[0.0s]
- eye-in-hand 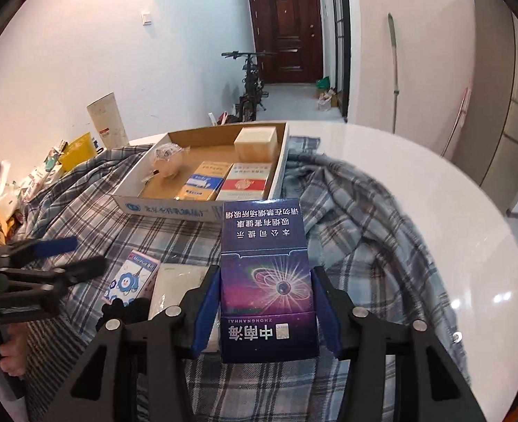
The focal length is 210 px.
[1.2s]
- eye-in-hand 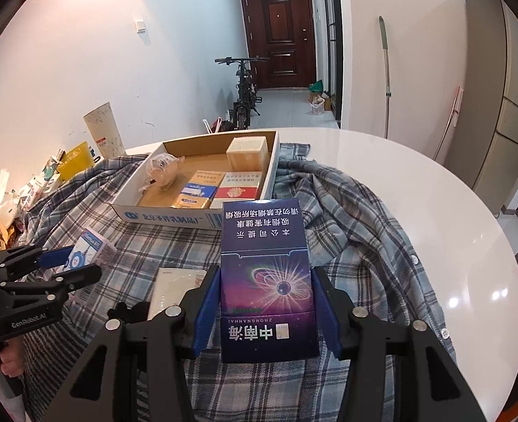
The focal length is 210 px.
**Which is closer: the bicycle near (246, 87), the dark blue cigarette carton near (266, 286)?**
The dark blue cigarette carton

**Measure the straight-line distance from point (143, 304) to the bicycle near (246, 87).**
Around 239.0 centimetres

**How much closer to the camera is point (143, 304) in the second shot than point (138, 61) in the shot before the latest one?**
69.4 centimetres

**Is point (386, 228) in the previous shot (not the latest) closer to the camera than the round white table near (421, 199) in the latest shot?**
Yes

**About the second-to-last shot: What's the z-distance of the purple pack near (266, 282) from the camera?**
Around 10.7 centimetres

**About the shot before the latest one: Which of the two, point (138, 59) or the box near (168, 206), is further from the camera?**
Point (138, 59)

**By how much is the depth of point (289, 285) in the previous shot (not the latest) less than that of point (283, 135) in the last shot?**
34.3 centimetres

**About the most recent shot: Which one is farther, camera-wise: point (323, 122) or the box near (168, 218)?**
Point (323, 122)

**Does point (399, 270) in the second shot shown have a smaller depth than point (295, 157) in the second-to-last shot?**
Yes

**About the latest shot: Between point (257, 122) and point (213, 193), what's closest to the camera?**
Point (213, 193)

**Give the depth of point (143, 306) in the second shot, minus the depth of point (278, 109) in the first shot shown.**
-239.0 centimetres

